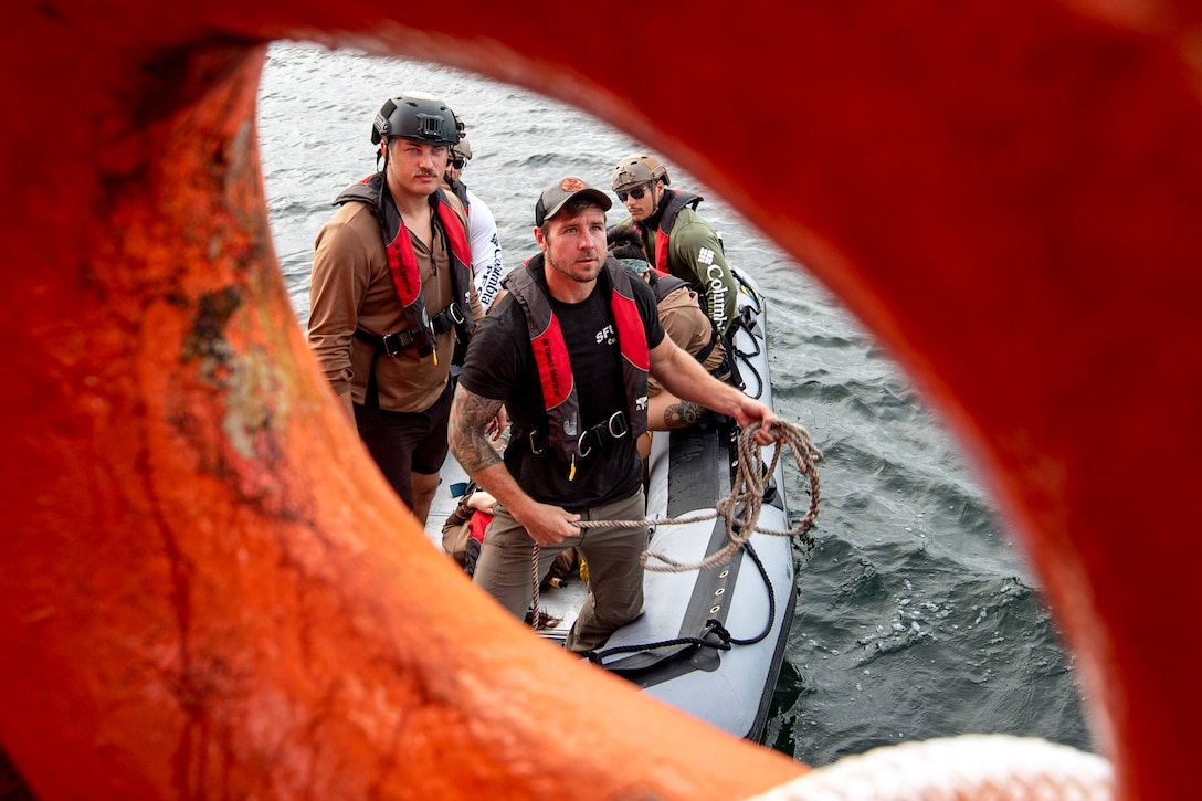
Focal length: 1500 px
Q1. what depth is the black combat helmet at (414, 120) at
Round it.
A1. 4.4 metres

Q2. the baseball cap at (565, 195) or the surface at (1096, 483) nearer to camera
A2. The surface at (1096, 483)

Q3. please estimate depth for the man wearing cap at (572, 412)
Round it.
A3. 4.3 metres

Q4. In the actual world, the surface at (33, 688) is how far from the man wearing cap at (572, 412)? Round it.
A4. 2.3 metres

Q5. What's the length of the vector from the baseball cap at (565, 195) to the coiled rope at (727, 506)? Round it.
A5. 1.0 metres

